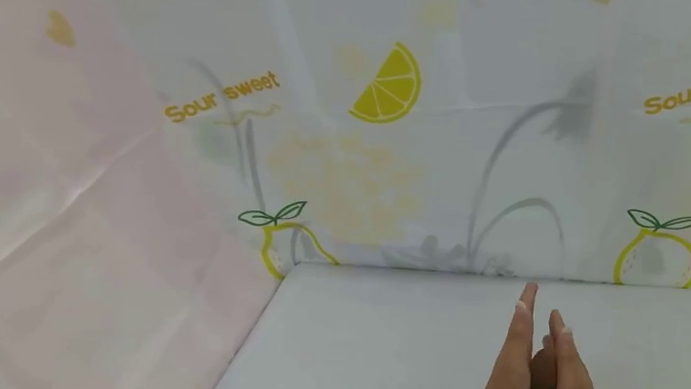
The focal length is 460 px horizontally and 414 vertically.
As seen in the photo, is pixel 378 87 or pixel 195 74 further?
pixel 195 74

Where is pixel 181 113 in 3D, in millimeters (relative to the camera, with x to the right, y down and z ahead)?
(-203, -116, 682)

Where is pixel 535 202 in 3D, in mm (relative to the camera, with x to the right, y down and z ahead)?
(270, 10, 619)

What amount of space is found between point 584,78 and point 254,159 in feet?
1.573

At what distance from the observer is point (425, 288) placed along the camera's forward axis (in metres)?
0.784

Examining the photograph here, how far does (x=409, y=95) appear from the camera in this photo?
0.569m

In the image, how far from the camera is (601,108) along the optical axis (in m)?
0.509

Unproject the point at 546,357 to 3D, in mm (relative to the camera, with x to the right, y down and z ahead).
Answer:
(211, 194, 447)

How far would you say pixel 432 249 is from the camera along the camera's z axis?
723mm

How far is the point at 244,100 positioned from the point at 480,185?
336mm

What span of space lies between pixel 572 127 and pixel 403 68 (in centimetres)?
22.3

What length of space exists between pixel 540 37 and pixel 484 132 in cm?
14.3

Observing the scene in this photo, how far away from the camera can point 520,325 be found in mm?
389

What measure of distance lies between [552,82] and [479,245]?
0.301 meters

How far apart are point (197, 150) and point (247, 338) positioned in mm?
318

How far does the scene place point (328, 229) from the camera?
2.561ft

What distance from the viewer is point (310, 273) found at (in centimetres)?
86.0

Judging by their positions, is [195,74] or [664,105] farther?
[195,74]

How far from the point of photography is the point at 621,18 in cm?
44.5

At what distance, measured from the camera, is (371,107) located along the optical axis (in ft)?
1.951
